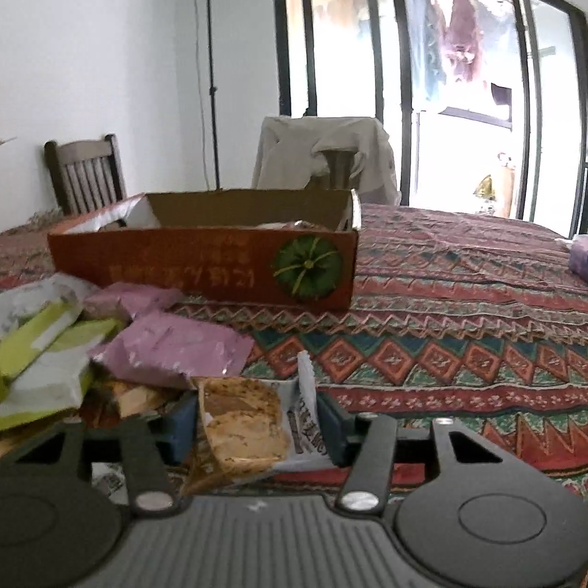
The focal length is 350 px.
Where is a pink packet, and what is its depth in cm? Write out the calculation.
Location: (173, 347)
Edges: (112, 340), (244, 365)
Span in the image = √((244 − 112)² + (365 − 340)²) = 134 px
Actual span ≈ 8.7 cm
Distance from the camera = focal length × actual span ÷ span in the image = 350 × 8.7 ÷ 134 = 22.7 cm
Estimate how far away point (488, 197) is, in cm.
310.0
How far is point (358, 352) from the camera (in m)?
0.242
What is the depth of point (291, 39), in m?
1.607
